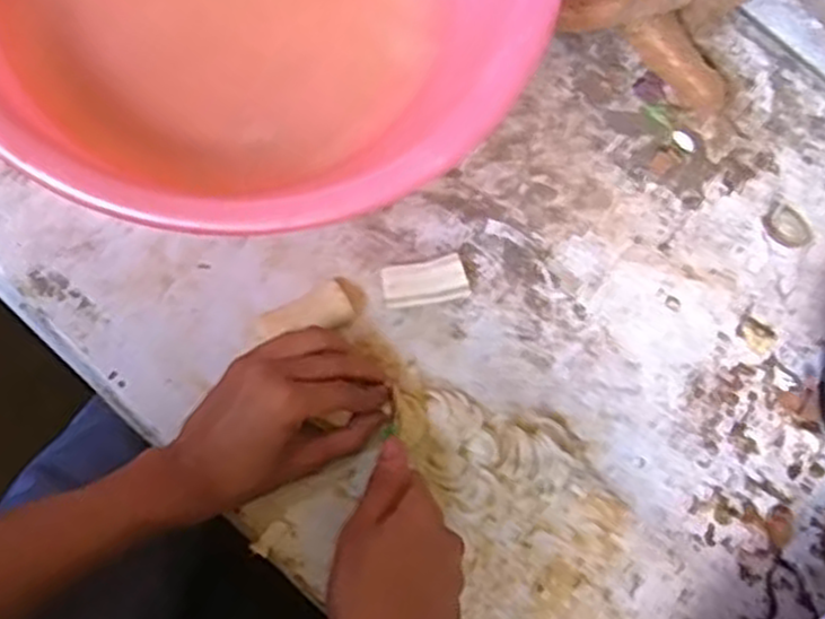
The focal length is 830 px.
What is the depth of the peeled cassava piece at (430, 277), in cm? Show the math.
Opposite edges: (381, 291), (467, 274)
True size ≈ 6.0 cm
Size in pixels = √((467 - 381)² + (291 - 274)²) = 88 px
Depth = focal length · true size / size in pixels = 830 · 6.0 / 88 = 56.6 cm
